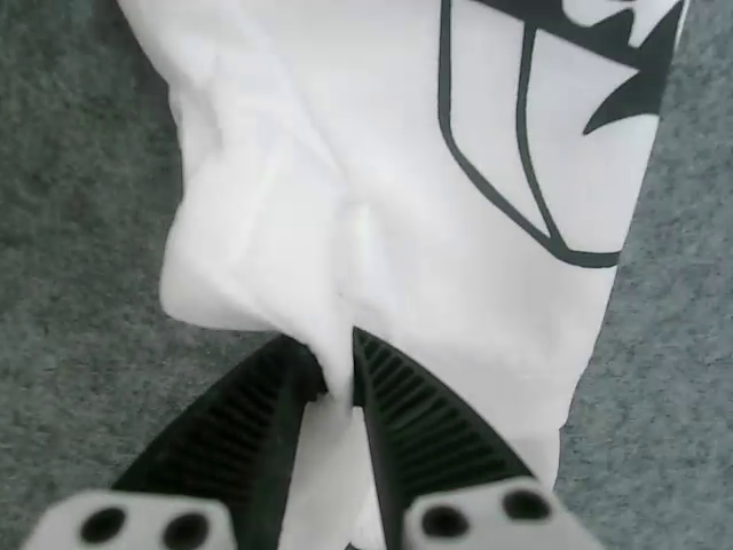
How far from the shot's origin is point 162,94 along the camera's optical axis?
0.450 ft

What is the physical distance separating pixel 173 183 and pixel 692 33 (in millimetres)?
151

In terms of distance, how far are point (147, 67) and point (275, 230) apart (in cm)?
5.4

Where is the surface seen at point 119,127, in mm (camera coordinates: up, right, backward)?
(38, -64, -140)

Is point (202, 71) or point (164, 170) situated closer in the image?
point (202, 71)

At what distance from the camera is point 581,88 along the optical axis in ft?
0.462

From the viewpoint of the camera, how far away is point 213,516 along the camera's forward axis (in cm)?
7.4

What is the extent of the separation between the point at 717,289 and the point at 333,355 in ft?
0.474

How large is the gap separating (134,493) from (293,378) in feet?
0.133

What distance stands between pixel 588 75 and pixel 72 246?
0.153 meters

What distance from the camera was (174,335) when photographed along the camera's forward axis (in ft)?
0.556

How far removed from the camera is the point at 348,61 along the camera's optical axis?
130mm

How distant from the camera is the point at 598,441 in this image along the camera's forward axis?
8.31 inches

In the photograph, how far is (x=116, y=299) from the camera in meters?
0.162

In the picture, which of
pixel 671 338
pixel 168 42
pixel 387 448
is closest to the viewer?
pixel 387 448

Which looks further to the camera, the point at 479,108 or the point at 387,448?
the point at 479,108

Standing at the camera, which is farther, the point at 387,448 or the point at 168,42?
the point at 168,42

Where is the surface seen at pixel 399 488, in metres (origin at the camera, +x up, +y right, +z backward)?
(-0.035, 0.006, -0.084)

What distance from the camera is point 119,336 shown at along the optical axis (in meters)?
0.168

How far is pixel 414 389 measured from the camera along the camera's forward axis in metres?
0.107

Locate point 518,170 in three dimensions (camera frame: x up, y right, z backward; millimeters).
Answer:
(28, 45, -147)

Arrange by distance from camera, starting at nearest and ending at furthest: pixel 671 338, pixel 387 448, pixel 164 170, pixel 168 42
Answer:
pixel 387 448, pixel 168 42, pixel 164 170, pixel 671 338

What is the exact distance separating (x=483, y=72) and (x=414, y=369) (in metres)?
0.079
